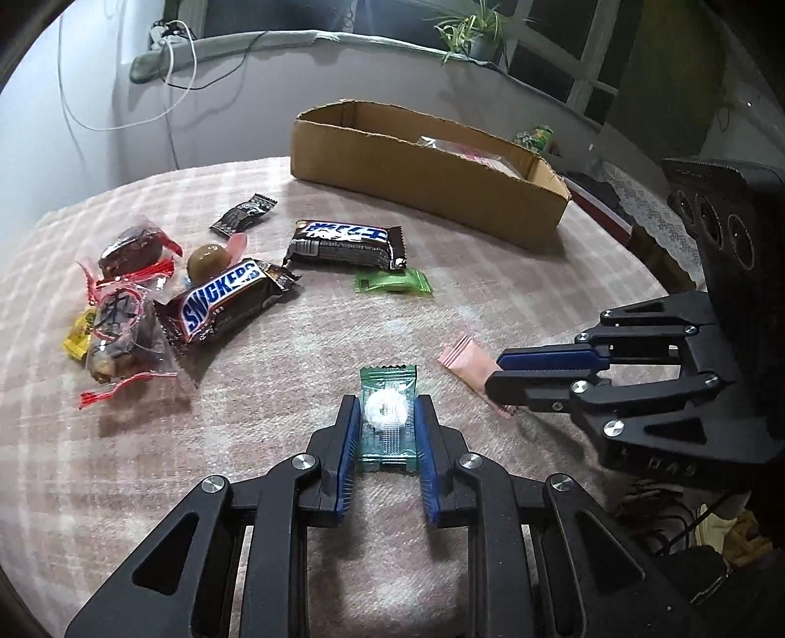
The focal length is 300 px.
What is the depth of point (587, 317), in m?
0.206
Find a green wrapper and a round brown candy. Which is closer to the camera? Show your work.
Green wrapper: at (410, 282), depth ≈ 18.0 cm
Round brown candy: at (208, 260), depth ≈ 15.0 cm
Comparison: 15.0 < 18.0
Closer: round brown candy
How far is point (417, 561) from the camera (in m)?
0.089
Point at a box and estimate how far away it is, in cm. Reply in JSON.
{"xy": [361, 147], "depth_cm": 21.5}
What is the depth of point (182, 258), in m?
0.169
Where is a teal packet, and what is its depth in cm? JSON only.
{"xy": [388, 390], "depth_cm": 12.3}
